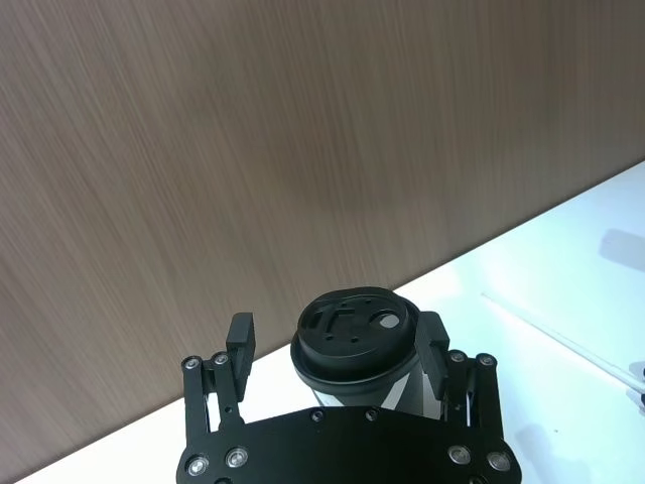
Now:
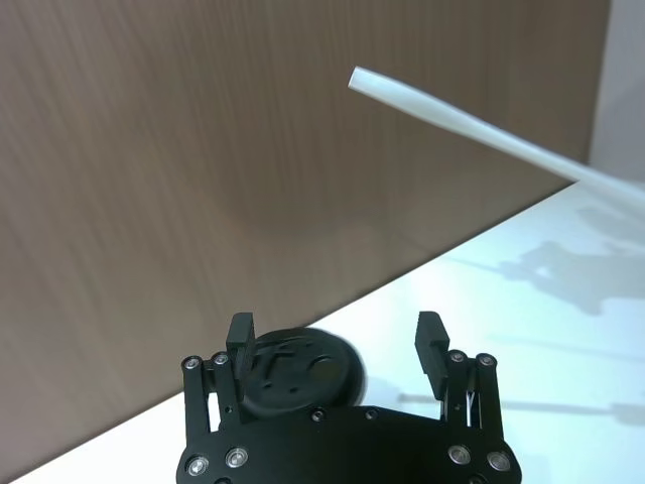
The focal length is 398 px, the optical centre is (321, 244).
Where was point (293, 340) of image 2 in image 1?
[354, 298]
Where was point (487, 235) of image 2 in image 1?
[559, 208]
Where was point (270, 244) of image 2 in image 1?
[329, 218]
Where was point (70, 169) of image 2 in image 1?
[145, 148]
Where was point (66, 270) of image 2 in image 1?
[144, 242]
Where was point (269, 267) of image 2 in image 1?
[329, 242]
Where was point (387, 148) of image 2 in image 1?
[445, 118]
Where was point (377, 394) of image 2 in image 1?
hidden
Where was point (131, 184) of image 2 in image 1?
[198, 160]
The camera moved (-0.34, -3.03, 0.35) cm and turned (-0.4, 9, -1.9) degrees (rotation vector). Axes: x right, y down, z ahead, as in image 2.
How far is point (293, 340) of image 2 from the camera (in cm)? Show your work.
In image 1: (354, 298)
Lens distortion: small
Without the rotation = (354, 298) rotated by (0.4, -9, 1.9) degrees = (290, 295)
Disparity in y = 295 - 340 = -45 px
Pixels from centre = 295 - 244 = 51 px
Depth = (focal length × move down - pixels from centre × move ahead) / disparity = (398 × (-3.03) - 51 × 0.35) / (-45) = (-1205.94 - 17.85) / (-45) = -1223.79 / (-45) = 27.2 cm
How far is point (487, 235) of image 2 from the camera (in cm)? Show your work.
In image 1: (559, 208)
Lens distortion: small
Without the rotation = (559, 208) rotated by (0.4, -9, 1.9) degrees = (482, 214)
Disparity in y = 214 - 235 = -21 px
Pixels from centre = 214 - 244 = -30 px
Depth = (focal length × move down - pixels from centre × move ahead) / disparity = (398 × (-3.03) - (-30) × 0.35) / (-21) = (-1205.94 - (-10.5)) / (-21) = -1195.44 / (-21) = 56.9 cm
